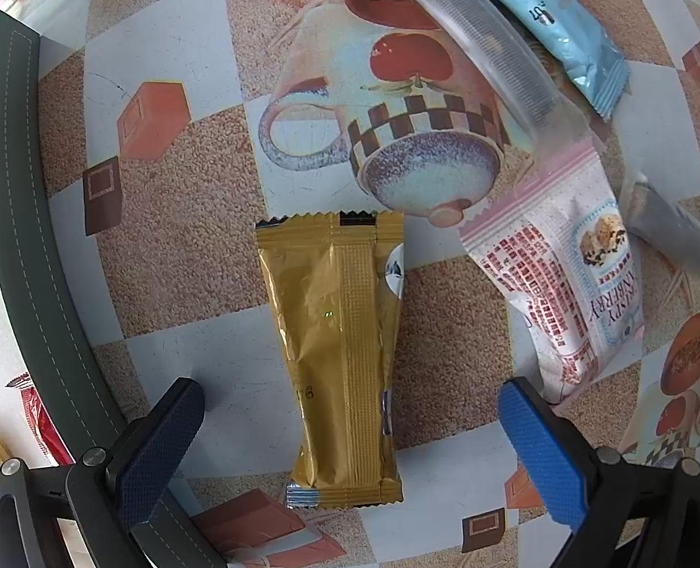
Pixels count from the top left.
Question: What's the distance to the gold packet at (x=338, y=360) from the camera position?
Answer: around 3.7 in

Question: In this image, is the counter at (x=176, y=258) over 2 in away from the camera? Return a boolean.
Answer: true

Question: What is the Euclidean distance between the spot at pixel (x=557, y=259) and the counter at (x=176, y=258)?
Answer: around 4.6 in

